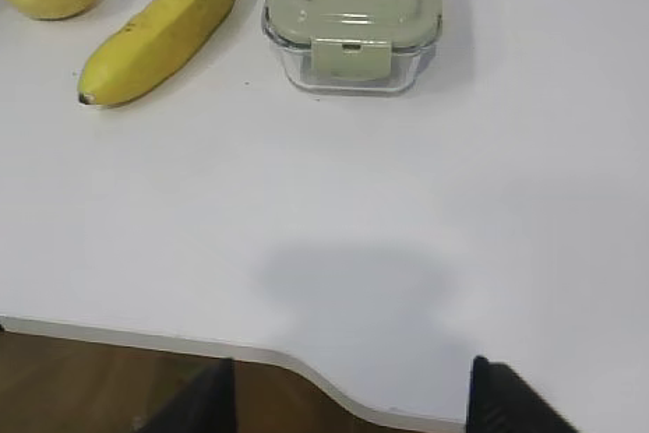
lateral correction for the lunch box at (353, 20) (centimetres): 0.9 right
claw tip to the curved notch at (327, 383) distance (centimetres): 21.7
the lunch box at (353, 20) forward offset from the gripper tips along the tool axis (centimetres): 31.4
